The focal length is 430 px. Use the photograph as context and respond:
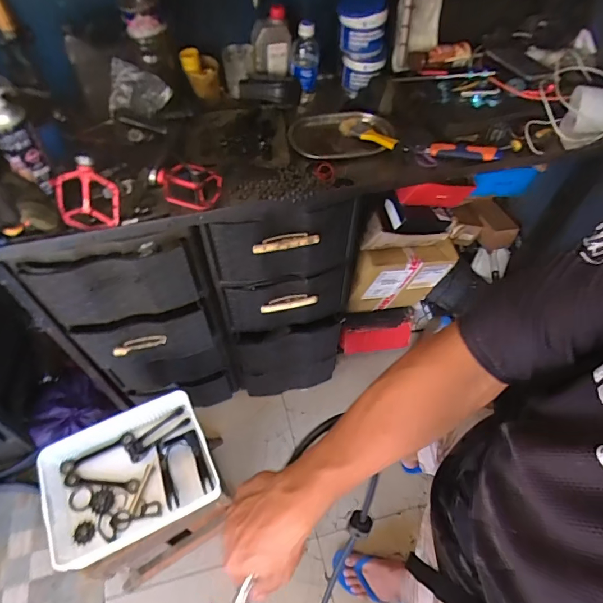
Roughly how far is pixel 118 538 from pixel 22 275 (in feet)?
1.789

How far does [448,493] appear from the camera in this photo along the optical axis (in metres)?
0.516

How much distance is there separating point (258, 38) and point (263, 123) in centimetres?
17.3

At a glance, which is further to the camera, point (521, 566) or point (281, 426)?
point (281, 426)

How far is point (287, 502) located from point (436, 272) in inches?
37.99

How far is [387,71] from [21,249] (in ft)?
2.874

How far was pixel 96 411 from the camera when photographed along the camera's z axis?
1.318m

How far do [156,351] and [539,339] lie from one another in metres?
0.915

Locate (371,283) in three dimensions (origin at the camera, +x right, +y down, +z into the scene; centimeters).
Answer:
(19.9, -5.0, 120.2)

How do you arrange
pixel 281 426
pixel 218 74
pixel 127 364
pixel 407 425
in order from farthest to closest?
pixel 281 426 > pixel 127 364 > pixel 218 74 > pixel 407 425

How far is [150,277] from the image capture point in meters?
0.846

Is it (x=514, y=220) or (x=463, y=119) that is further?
(x=514, y=220)

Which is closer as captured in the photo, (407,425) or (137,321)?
(407,425)

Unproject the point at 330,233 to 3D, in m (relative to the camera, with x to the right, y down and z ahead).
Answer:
(0.063, -0.147, 0.923)

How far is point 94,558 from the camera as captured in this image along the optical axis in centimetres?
82.2

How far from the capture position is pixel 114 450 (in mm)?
966

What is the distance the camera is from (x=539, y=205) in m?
1.218

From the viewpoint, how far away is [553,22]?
0.947 meters

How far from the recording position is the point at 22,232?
2.345 ft

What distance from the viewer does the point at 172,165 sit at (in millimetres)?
838

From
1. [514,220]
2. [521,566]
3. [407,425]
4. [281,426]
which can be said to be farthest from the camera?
[281,426]

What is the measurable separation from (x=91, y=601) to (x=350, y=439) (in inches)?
46.36

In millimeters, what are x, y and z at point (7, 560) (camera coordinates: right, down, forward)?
(-824, 725, 1192)
